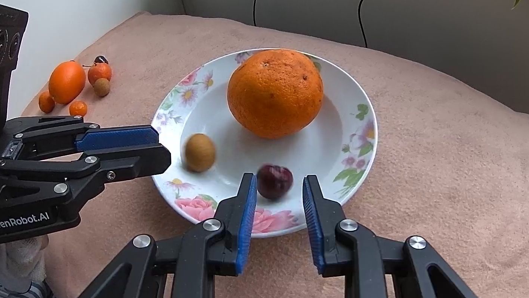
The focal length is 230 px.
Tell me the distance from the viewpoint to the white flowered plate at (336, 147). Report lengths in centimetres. Roughly 16.7 centimetres from the viewpoint.
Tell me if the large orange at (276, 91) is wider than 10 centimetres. No.
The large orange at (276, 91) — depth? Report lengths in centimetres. About 15.1 centimetres from the camera.
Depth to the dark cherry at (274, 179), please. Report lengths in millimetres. I'd estimate 141 millimetres.
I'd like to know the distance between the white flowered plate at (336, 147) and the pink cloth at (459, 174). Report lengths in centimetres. My estimate is 12.2 centimetres.
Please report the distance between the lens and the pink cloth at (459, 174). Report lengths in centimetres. I'd estimate 15.4 centimetres.
